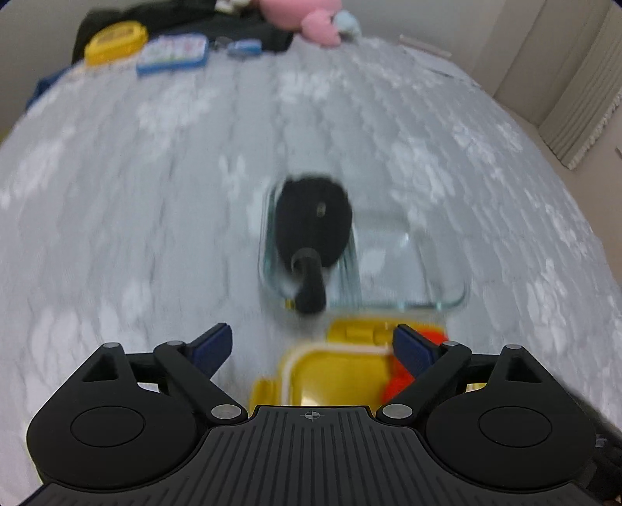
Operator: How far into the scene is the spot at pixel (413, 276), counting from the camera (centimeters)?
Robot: Roughly 29.8 cm.
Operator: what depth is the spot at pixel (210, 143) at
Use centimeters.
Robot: It's roughly 34.3 cm from the lens.
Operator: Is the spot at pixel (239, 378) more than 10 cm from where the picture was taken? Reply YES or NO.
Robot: YES
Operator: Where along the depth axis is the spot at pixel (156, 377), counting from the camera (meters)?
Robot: Somewhere near 0.084 m.
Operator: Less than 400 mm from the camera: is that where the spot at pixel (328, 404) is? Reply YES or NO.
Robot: YES
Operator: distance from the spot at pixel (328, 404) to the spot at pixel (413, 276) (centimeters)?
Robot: Somewhere around 16.1 cm.
